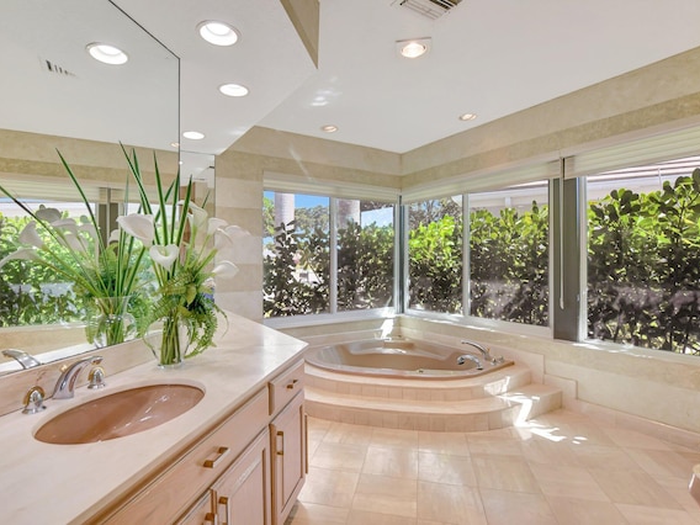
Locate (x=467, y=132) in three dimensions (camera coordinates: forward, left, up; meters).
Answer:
(3.84, -1.21, 1.35)

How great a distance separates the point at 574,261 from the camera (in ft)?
10.4

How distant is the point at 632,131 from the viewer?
2.74 metres

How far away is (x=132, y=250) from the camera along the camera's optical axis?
1487 mm

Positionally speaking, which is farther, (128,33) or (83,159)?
(128,33)

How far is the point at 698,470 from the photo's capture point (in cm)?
112

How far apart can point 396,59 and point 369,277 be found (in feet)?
8.47

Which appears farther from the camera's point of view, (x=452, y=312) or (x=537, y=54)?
(x=452, y=312)

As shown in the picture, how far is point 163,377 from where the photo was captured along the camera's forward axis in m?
1.33

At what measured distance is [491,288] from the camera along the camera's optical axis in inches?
150

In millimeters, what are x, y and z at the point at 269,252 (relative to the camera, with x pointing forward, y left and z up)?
(3761, 852, 110)

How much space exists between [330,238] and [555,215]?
2.23 meters

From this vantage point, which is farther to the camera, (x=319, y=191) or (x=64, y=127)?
(x=319, y=191)

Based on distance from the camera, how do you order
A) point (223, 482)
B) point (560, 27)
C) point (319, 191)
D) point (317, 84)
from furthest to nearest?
1. point (319, 191)
2. point (317, 84)
3. point (560, 27)
4. point (223, 482)

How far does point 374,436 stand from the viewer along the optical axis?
2.65 m

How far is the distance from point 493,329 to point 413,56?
2.64m

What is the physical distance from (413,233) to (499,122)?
1.58m

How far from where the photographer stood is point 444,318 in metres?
4.23

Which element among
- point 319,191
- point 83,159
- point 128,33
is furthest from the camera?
point 319,191

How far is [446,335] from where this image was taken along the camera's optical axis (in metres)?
4.03

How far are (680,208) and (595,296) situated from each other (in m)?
0.83

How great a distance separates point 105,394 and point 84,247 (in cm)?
54

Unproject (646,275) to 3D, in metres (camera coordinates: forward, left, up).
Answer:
(2.80, -2.18, -0.10)
